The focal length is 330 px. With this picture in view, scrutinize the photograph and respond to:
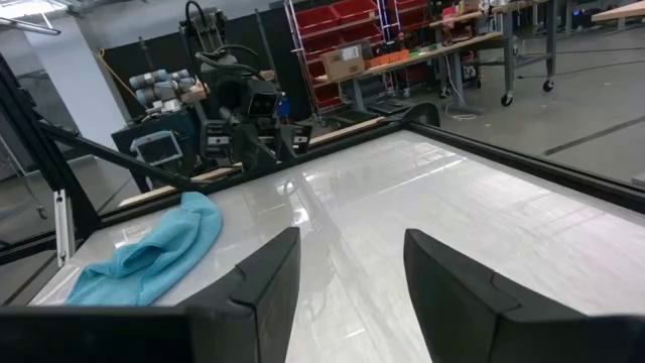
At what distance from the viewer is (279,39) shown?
3519 millimetres

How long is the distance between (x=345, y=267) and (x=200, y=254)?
22.9 centimetres

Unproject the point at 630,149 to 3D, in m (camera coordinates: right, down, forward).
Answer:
(2.055, -0.222, 2.167)

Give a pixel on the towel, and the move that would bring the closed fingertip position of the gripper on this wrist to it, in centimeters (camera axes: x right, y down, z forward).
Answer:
(163,254), offset (-23.6, 8.2, 34.3)

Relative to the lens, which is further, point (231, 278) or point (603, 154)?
point (603, 154)

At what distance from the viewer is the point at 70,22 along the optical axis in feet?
11.215

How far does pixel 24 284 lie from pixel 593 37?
266.62 inches

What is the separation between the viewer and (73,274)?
543 millimetres

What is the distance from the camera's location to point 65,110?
3.692 metres

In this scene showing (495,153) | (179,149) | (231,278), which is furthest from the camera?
(179,149)

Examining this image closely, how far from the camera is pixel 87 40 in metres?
3.564

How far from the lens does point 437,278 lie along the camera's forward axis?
80mm

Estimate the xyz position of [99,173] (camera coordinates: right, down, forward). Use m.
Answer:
(-2.716, -0.106, 3.883)

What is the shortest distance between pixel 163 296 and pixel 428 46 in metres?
3.397

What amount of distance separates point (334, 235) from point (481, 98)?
4.349m

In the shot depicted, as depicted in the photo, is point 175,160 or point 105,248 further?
point 175,160

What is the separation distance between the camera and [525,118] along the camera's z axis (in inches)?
123.30

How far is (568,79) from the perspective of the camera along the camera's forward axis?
12.890 feet
